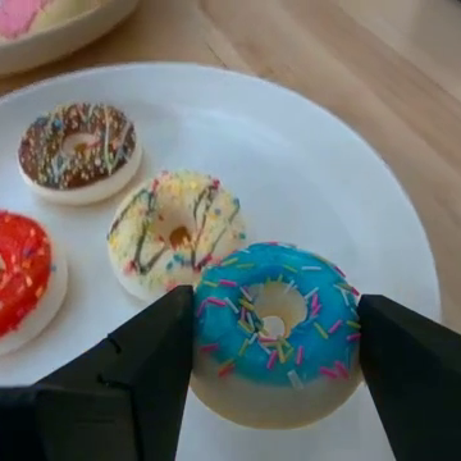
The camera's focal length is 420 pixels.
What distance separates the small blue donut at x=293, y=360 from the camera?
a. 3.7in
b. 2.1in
a
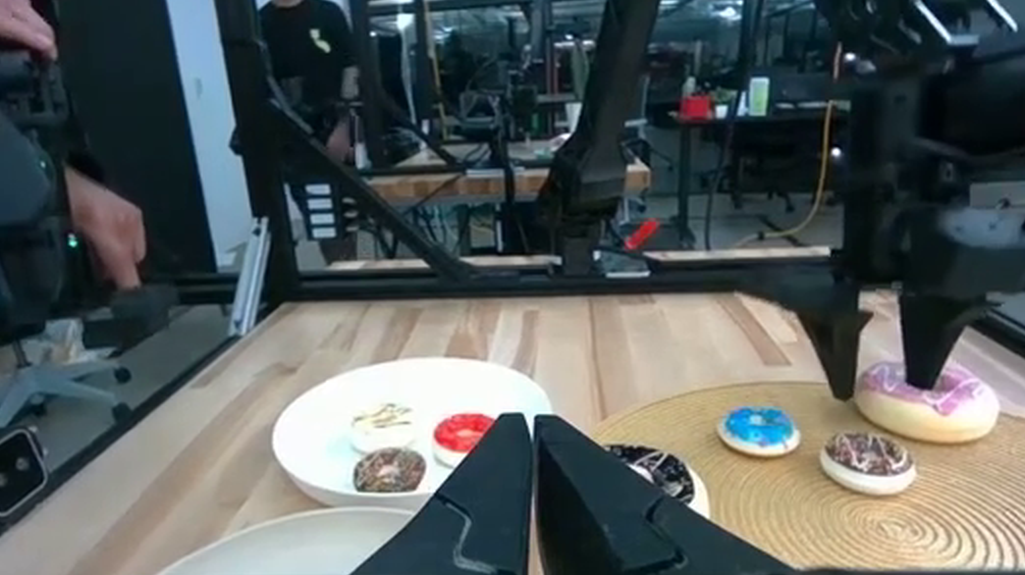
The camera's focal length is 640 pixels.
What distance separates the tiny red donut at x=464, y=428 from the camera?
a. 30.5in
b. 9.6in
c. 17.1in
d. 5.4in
c
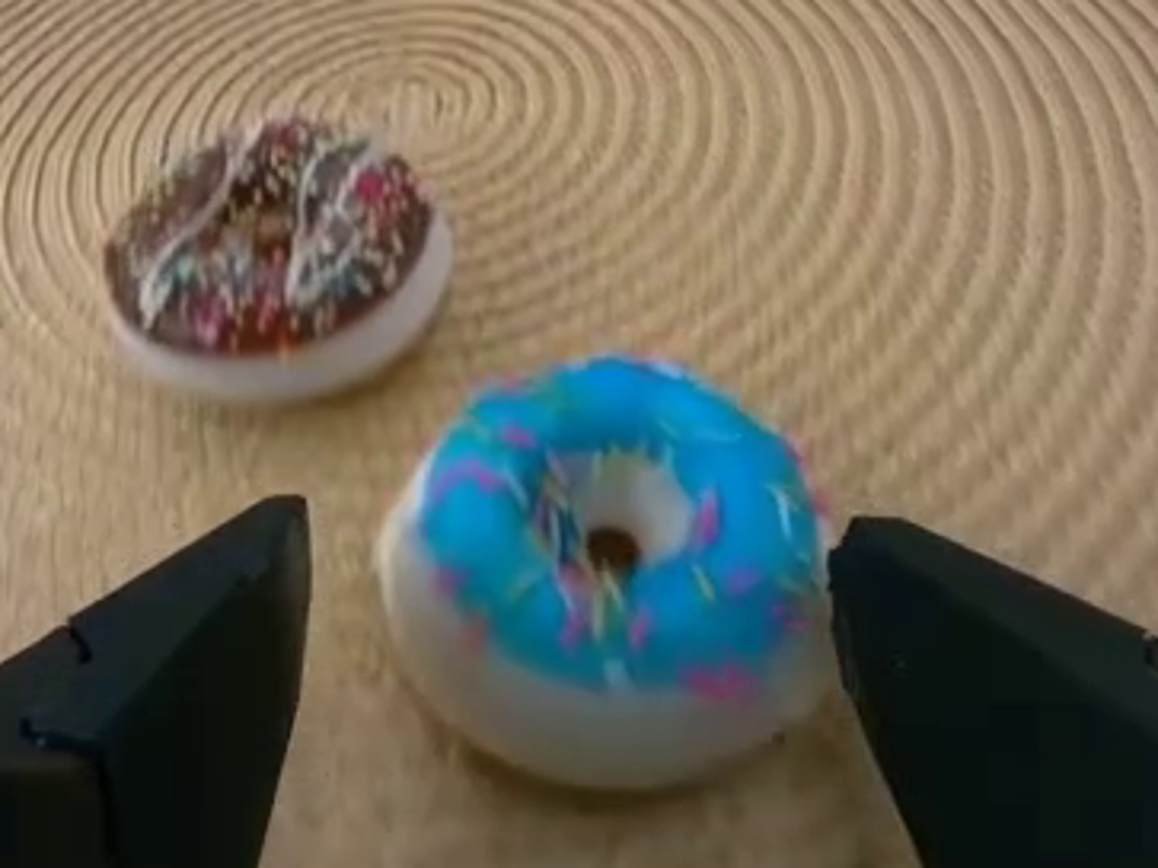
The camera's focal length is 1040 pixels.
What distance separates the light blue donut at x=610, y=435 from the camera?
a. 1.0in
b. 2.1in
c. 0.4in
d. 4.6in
d
